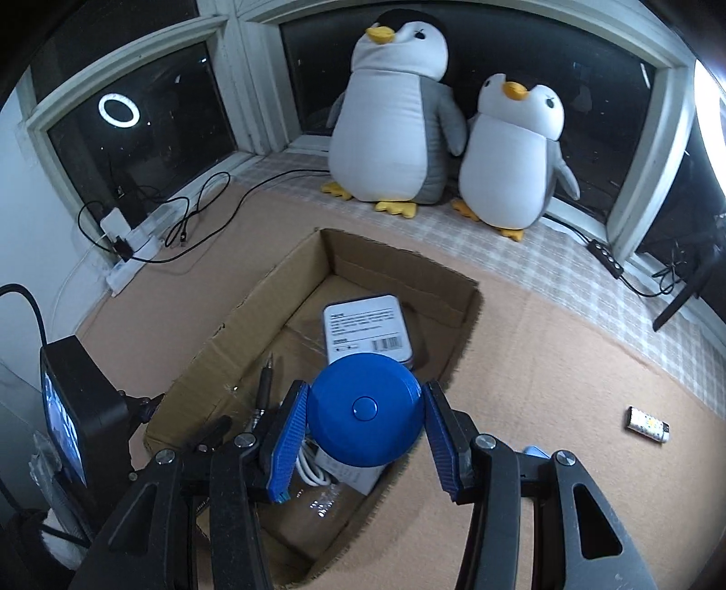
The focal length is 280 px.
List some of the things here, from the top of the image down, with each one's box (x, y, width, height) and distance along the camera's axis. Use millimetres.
- penguin plush toy: [322, 9, 145, 209]; 278 mm
- penguin plush toy: [452, 74, 128, 167]; 246 mm
- cardboard box: [145, 229, 337, 355]; 265 mm
- white small box: [323, 295, 90, 73]; 229 mm
- white cable: [295, 441, 37, 46]; 173 mm
- white small box: [315, 448, 71, 47]; 166 mm

